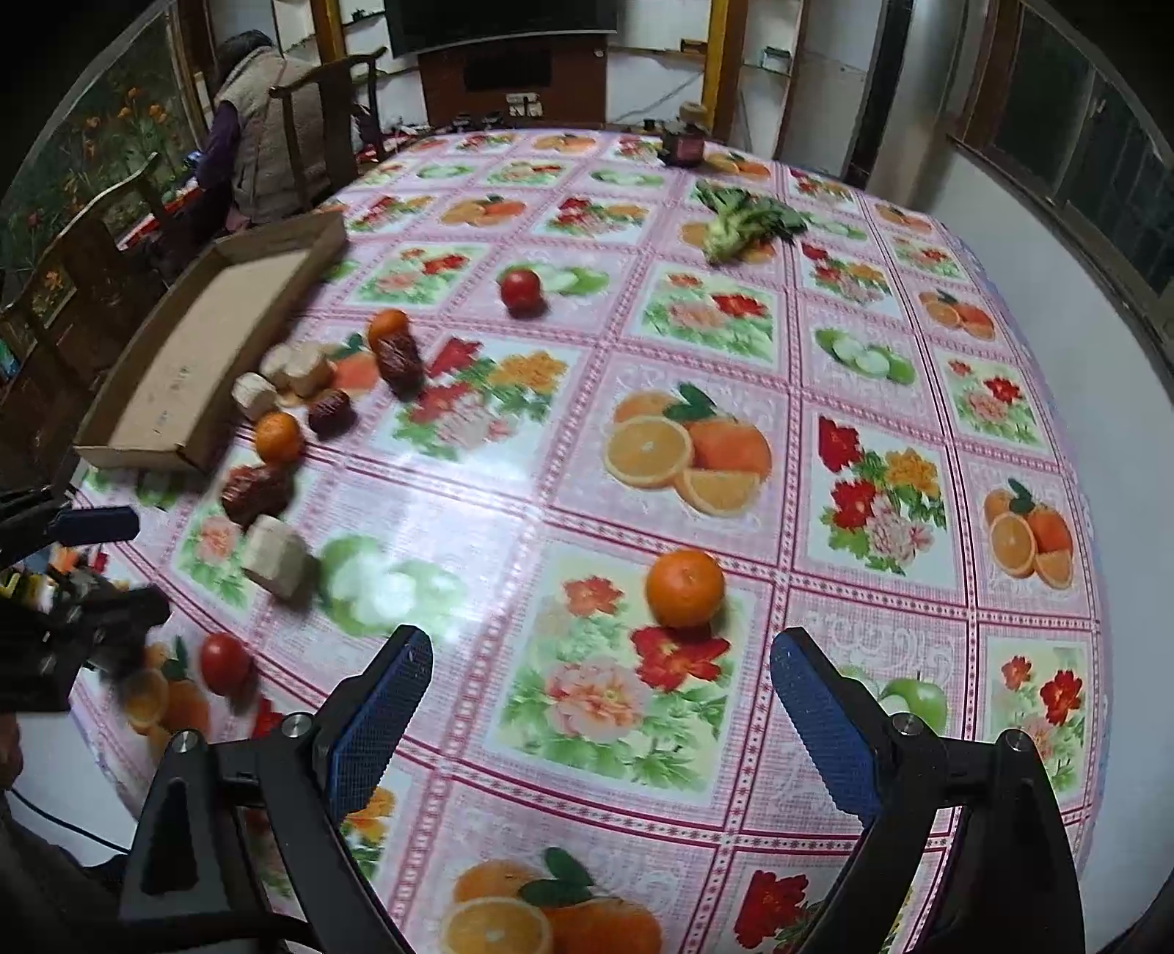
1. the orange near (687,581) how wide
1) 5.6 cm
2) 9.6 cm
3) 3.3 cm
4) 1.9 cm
3
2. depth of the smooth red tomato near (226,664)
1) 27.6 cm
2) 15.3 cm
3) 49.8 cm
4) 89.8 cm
2
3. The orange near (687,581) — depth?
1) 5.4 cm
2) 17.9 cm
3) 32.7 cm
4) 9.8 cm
2
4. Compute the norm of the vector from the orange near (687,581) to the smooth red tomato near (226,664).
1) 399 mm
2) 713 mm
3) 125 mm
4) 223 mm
4
